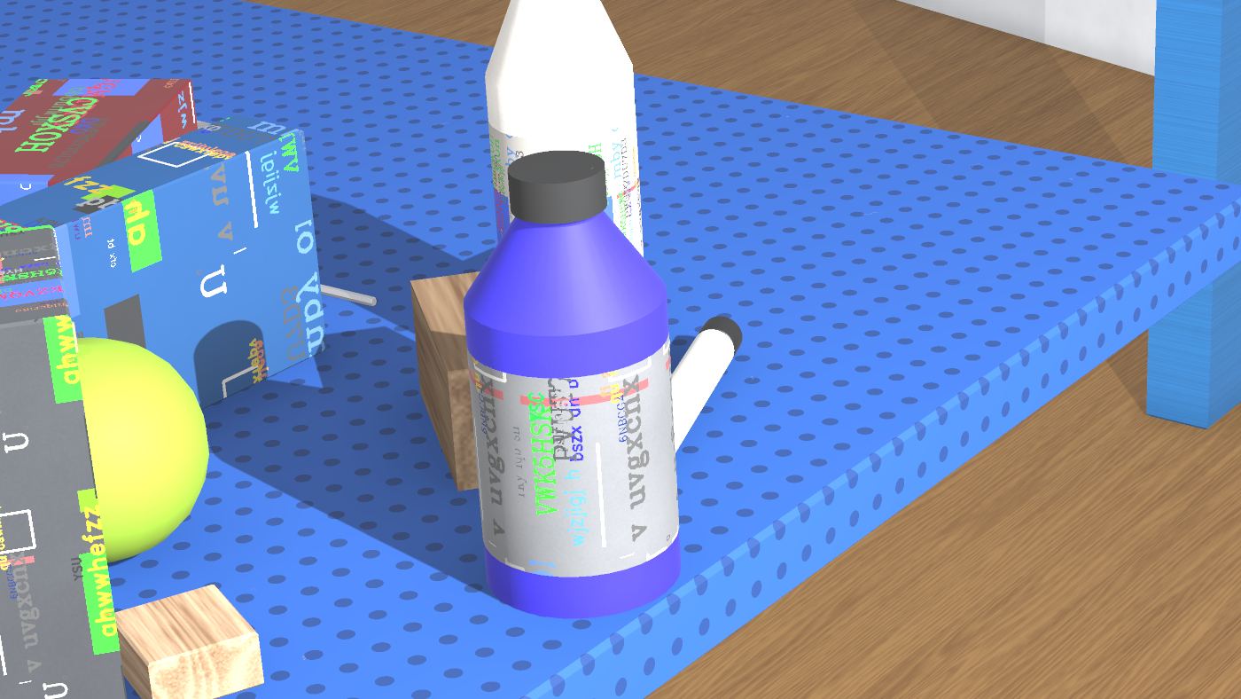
Which one is more in the foreground, the bottle seen at (572,402) or point (73,527)? Answer: point (73,527)
Please determine how far apart the block seen at (189,647) and the bottle seen at (572,402) are. Round it. Answer: 14 cm
Who's farther from the camera here, point (478,161) or the block seen at (189,647)? Answer: point (478,161)
So is point (10,37) further from the camera than 90 cm, would you say? (yes/no) Answer: yes
Work out how far point (246,191) is from point (73,527). Round it. Answer: 37 cm
Estimate depth: point (1121,168). Round it. Answer: 121 cm
